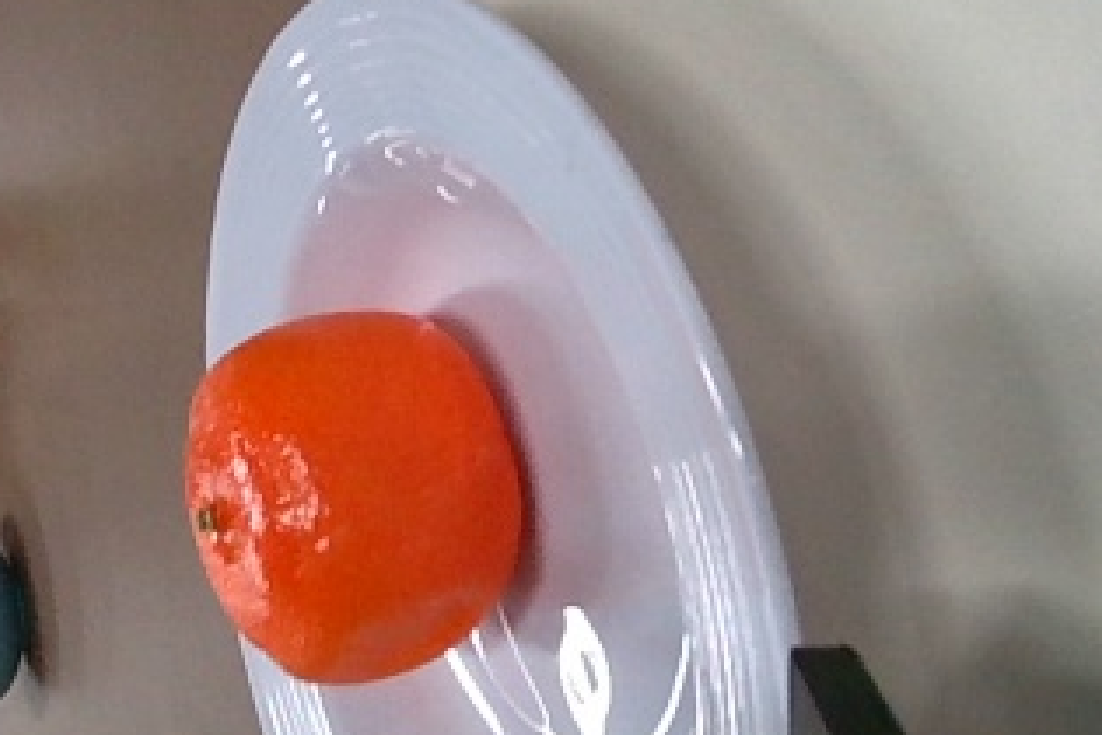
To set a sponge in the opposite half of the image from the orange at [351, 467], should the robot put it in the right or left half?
right

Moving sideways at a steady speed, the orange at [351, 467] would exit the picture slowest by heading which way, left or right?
right

